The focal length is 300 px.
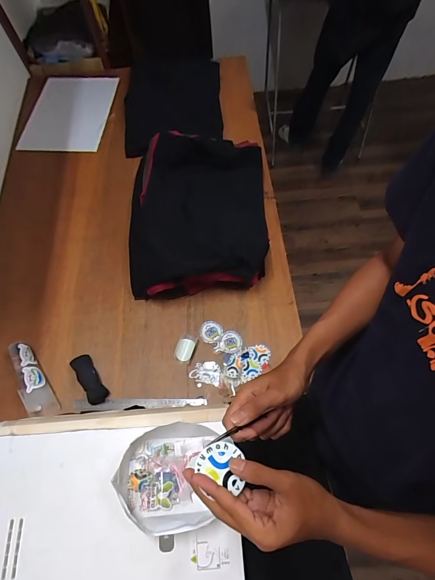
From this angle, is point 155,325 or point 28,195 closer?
point 155,325

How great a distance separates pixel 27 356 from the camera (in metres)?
0.746

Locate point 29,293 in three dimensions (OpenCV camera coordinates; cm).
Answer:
(-52.0, 2.2, 87.5)

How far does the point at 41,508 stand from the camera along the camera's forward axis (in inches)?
18.06

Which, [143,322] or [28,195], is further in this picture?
[28,195]

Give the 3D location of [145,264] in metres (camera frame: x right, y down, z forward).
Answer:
(-0.176, -0.052, 0.778)

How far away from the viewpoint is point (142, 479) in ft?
1.515

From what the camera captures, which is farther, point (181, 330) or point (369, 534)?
point (181, 330)

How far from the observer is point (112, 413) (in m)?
0.552

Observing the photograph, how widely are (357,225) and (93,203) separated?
159.0 centimetres

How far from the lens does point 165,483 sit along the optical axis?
1.495 feet

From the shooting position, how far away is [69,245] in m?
0.921

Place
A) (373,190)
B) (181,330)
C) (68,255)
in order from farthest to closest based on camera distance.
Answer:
(373,190)
(68,255)
(181,330)

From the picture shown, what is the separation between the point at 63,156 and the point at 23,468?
1.031m

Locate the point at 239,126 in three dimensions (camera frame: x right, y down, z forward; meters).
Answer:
(0.083, -0.571, 1.221)

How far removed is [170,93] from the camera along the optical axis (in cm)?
148.2

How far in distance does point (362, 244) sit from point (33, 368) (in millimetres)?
1816

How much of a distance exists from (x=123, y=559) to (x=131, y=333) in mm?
499

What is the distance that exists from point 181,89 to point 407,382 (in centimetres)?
152.3

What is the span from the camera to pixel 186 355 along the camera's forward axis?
75.8 cm

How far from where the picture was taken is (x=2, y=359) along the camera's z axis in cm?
79.2

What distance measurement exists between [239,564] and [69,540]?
27.7 cm

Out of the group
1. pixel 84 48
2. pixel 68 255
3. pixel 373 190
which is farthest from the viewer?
pixel 373 190
